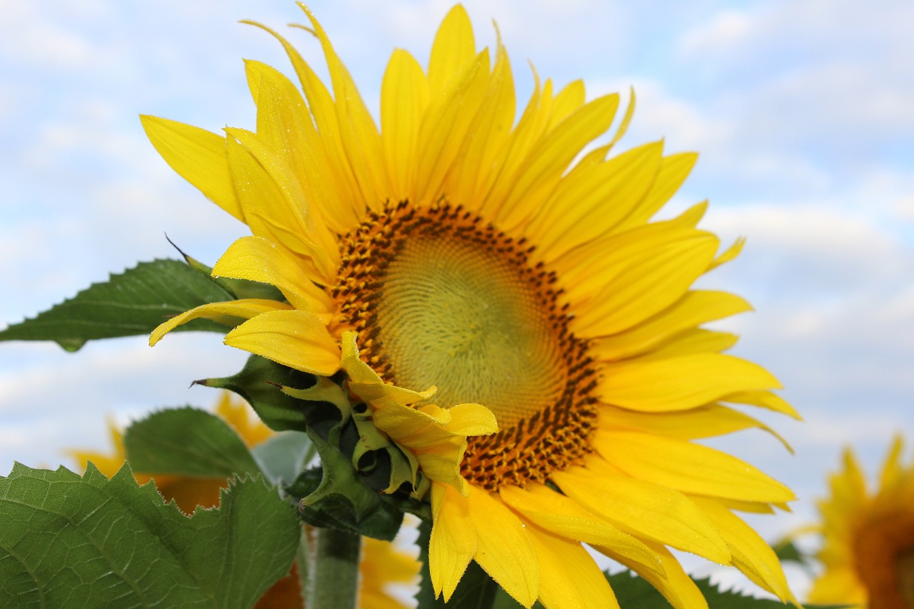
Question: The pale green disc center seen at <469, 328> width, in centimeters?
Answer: 7.4 cm.

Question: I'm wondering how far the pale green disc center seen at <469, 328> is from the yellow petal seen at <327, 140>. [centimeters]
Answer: 8.4 cm.

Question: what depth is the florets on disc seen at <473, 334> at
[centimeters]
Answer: 48.9 cm.

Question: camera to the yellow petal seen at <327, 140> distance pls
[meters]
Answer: 0.453 m.

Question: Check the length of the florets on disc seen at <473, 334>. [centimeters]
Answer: 11.0 cm.

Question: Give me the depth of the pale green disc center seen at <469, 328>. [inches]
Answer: 19.3 in.

